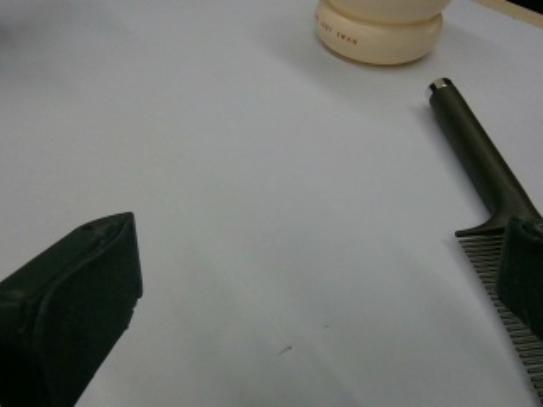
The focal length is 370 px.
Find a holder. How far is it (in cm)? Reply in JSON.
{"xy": [380, 29], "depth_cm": 26.2}
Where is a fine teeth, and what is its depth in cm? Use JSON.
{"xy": [513, 331], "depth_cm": 15.1}
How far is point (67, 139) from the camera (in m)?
0.22
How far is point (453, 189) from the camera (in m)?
0.20
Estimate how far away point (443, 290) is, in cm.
16.3
